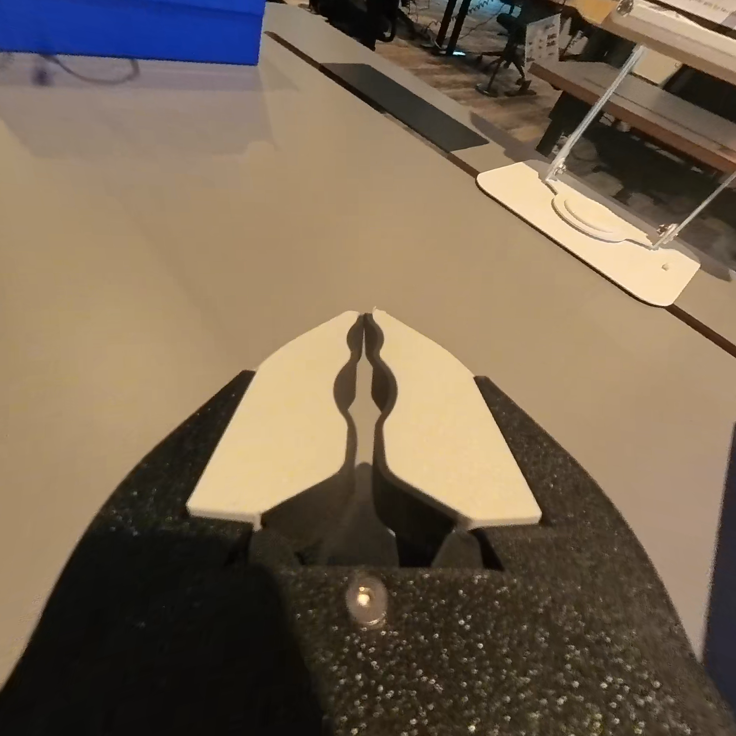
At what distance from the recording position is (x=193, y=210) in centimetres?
25.7

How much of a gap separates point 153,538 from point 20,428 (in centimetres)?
14.5

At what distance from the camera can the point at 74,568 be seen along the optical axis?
0.06 meters

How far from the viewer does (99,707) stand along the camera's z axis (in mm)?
43

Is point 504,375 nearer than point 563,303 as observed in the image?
Yes

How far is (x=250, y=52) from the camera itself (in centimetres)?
42.0

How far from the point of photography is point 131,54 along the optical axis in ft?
1.20

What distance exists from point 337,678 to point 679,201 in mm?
2773

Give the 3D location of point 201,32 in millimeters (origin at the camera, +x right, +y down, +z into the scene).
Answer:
(-183, -373, 379)

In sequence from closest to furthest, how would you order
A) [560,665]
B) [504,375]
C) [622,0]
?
[560,665], [504,375], [622,0]

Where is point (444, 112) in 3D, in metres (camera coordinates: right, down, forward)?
(0.109, -0.366, 0.500)

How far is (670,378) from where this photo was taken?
0.28 meters

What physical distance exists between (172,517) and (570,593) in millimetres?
62

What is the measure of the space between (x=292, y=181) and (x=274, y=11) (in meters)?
0.55

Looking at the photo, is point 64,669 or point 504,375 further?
point 504,375

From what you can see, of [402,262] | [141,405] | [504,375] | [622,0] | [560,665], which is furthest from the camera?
[622,0]

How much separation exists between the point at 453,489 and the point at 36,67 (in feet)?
1.64

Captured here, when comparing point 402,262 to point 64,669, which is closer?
point 64,669

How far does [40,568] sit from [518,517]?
0.16 m

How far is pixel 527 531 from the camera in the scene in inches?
2.48

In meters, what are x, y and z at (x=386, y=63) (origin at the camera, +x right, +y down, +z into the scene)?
(0.031, -0.507, 0.575)

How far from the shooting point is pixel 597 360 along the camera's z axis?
271mm

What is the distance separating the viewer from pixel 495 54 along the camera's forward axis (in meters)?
4.00
